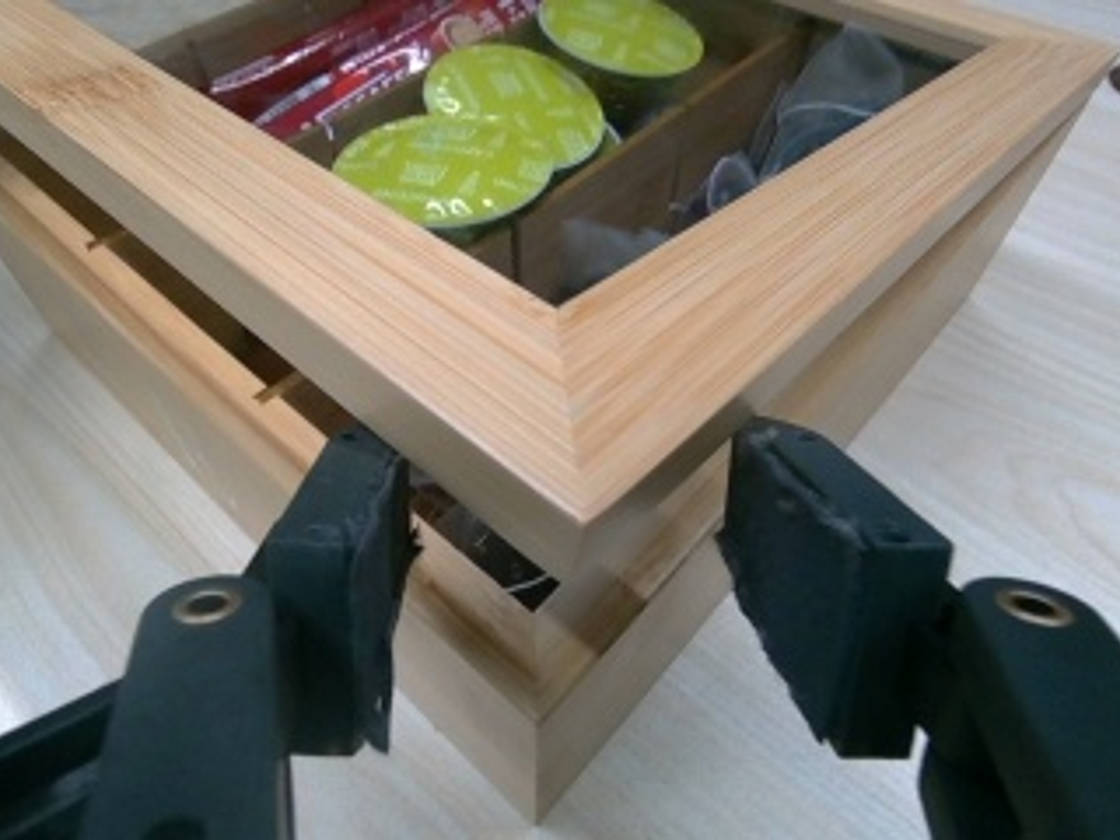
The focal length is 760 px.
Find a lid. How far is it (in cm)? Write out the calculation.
Position in the image: (495, 82)
Opposite edges: (439, 63), (600, 132)
Apparent size = √((600 − 439)² + (132 − 63)²) = 175 px
True size ≈ 5.1 cm
Depth = focal length × true size ÷ apparent size = 760 × 5.1 ÷ 175 = 22.1 cm
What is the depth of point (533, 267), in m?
0.191
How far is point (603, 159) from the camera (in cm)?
19.3
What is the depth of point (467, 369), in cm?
8.7
